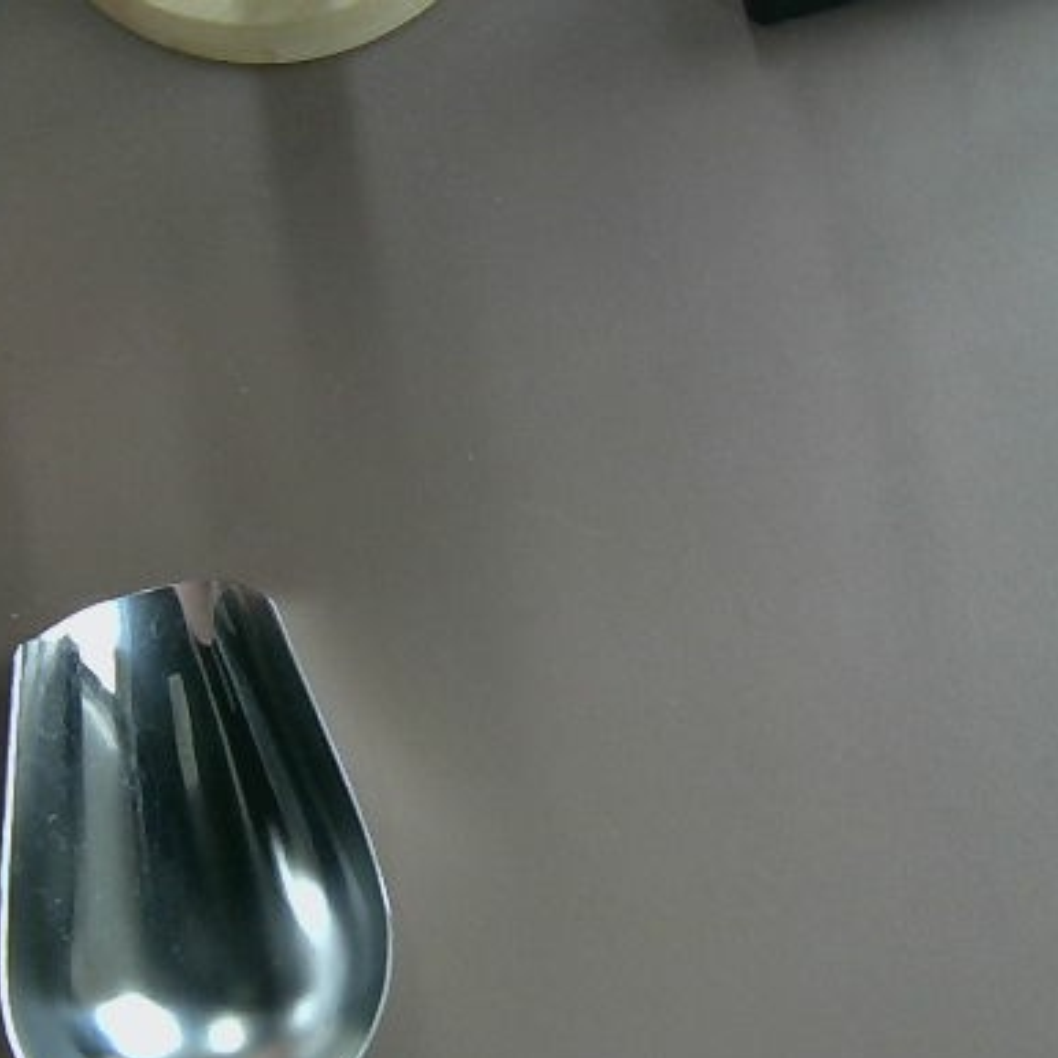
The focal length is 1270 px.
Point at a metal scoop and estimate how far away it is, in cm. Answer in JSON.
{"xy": [195, 903], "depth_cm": 33.3}
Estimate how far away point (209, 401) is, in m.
0.35
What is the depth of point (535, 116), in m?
0.36
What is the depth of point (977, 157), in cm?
35.7
